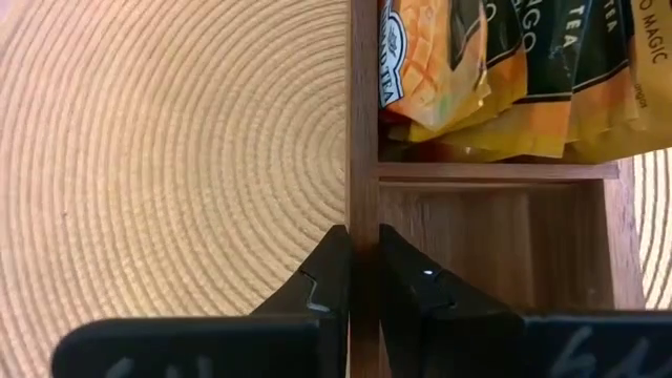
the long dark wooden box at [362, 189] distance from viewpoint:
9.7 centimeters
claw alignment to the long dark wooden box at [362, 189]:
Left by 0.2 centimeters, then up by 2.1 centimeters
